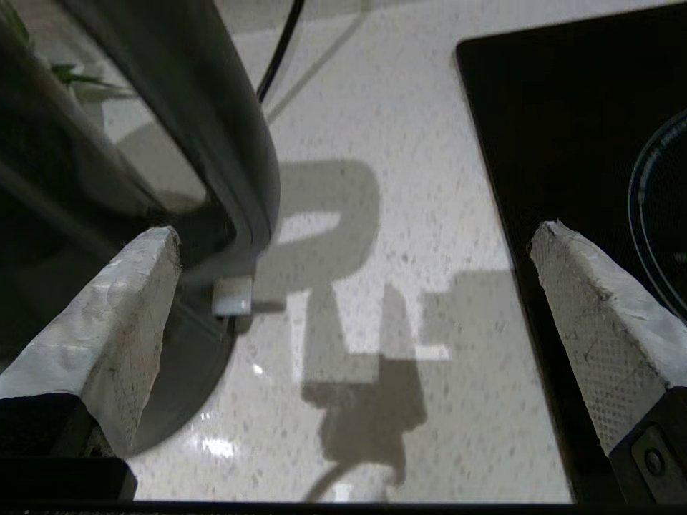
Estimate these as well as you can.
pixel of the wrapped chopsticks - not found
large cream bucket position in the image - large cream bucket not found
range to pixel (665, 79) - 29.6 cm
the handle at (222, 129)/pixel (371, 148) farther from lens - pixel (371, 148)
pixel (571, 28) ↔ pixel (622, 81) distance - 5.4 cm
